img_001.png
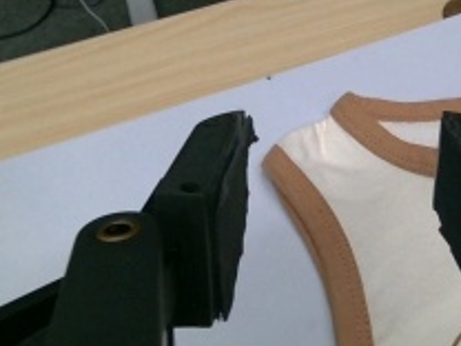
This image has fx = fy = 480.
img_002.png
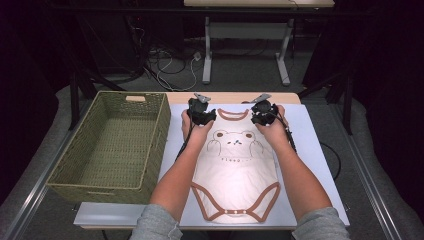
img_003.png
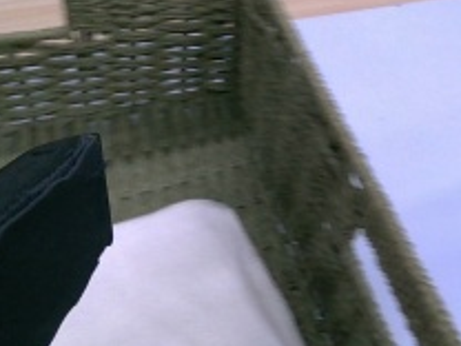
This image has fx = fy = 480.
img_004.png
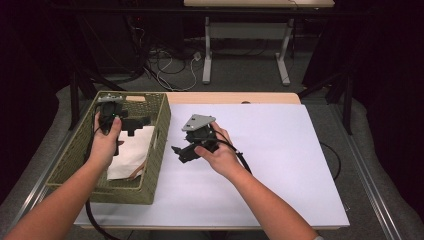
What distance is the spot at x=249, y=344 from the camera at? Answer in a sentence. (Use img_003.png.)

I'd say 0.226 m.

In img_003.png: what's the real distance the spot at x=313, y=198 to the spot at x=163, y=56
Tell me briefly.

About 0.128 m apart.

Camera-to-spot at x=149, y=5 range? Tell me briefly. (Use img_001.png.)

Close to 1.308 m.

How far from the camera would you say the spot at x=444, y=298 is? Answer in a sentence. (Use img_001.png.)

It's about 0.168 m away.

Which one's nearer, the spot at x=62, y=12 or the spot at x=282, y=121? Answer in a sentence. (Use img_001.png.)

The spot at x=282, y=121 is the nearer one.

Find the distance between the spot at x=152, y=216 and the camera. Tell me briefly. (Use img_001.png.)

About 0.079 m.

